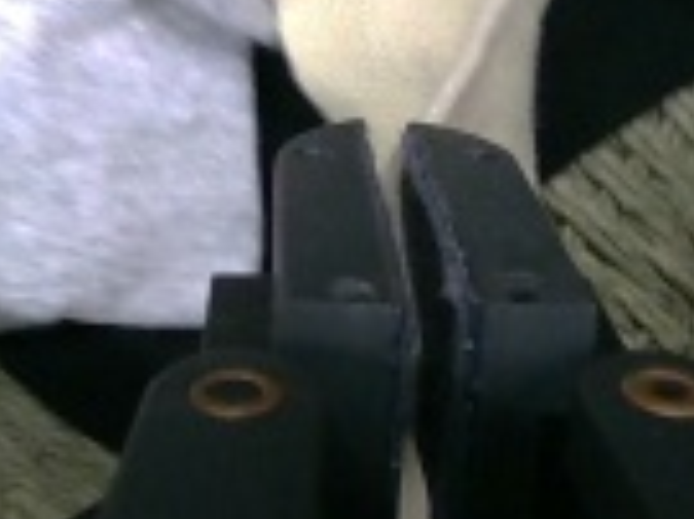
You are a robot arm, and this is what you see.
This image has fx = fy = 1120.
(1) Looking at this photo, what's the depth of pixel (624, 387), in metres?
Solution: Judging by eye, pixel (624, 387) is 0.076 meters from the camera.
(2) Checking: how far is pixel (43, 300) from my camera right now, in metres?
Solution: The distance from the camera to pixel (43, 300) comes out to 0.204 meters.
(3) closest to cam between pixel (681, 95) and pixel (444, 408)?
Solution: For pixel (681, 95) versus pixel (444, 408), closer to the camera is pixel (444, 408).
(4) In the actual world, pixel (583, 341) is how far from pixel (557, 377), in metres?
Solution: Taking depth into account, pixel (583, 341) and pixel (557, 377) are 0.003 meters apart.
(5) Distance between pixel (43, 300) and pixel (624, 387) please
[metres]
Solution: The vector from pixel (43, 300) to pixel (624, 387) has a length of 0.148 meters.
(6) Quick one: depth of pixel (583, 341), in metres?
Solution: Pixel (583, 341) sits 0.081 meters from the camera.
